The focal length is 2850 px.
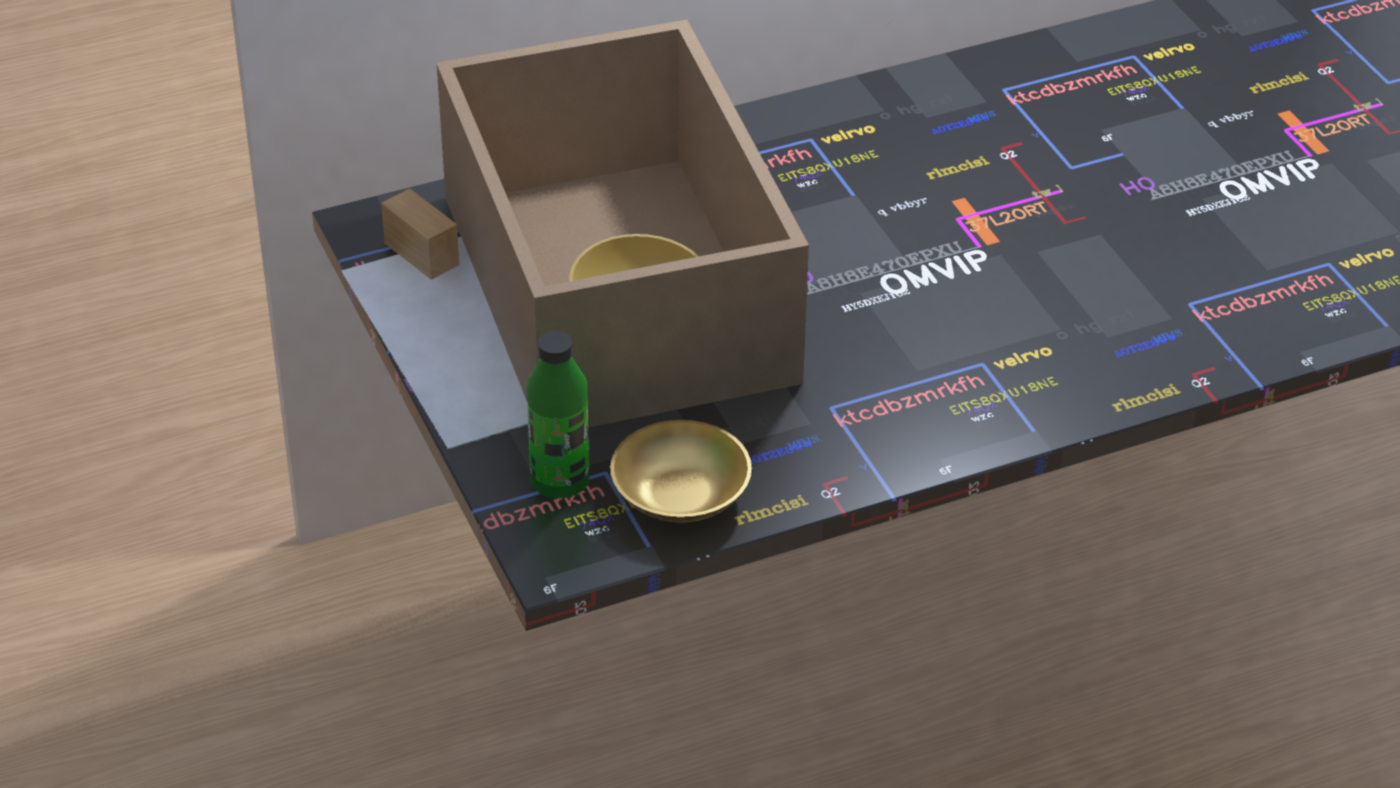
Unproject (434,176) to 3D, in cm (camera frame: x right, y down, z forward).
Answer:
(-29.9, -24.5, 321.5)

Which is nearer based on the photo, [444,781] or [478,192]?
[478,192]

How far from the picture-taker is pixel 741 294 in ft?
8.630

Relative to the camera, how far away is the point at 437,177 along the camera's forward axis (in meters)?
3.217

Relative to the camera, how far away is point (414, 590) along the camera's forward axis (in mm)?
3436

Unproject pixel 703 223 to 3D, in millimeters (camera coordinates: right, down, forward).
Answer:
(4, -174, 2907)

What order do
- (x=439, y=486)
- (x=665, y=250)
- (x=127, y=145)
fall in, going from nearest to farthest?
(x=665, y=250) < (x=439, y=486) < (x=127, y=145)

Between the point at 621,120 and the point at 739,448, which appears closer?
the point at 739,448

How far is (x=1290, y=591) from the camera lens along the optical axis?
344.3 centimetres

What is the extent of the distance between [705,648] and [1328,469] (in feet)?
2.781

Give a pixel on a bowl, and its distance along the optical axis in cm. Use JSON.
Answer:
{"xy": [680, 470], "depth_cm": 263.2}

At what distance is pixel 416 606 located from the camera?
134.48 inches

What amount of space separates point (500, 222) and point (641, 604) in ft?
2.888

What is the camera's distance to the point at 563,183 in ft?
9.697

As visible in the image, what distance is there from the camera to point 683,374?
267.4 centimetres

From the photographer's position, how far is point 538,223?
2.906 metres

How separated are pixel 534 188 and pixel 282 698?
73.7 cm

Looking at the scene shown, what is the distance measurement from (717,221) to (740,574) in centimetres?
70.5
